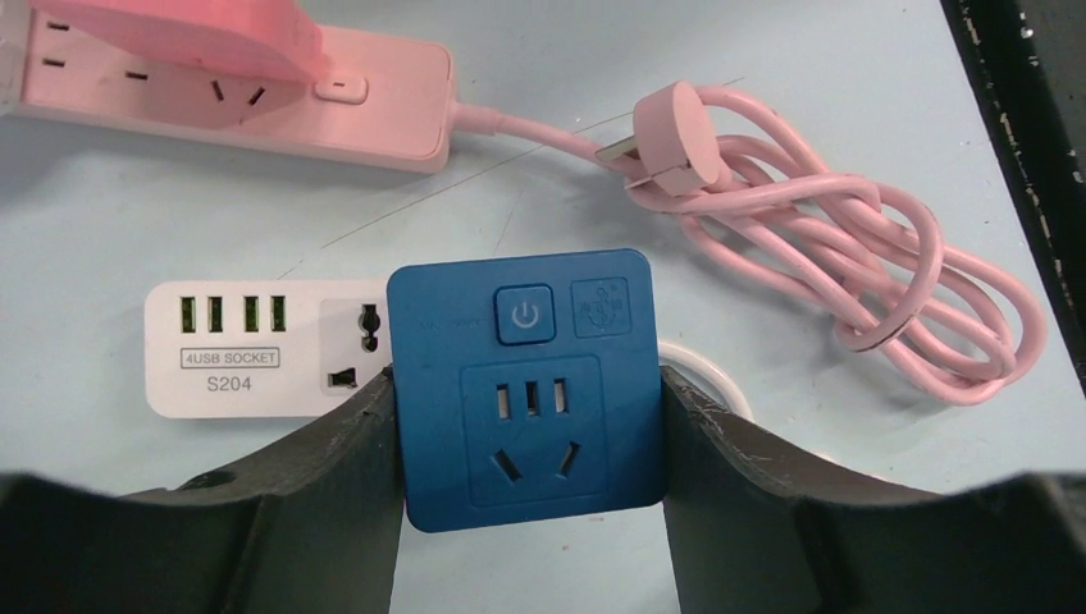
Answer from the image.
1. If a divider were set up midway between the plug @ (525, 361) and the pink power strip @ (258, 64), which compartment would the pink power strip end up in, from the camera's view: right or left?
Left.
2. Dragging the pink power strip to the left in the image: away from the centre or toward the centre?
Away from the centre.
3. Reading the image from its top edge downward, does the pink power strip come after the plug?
No.
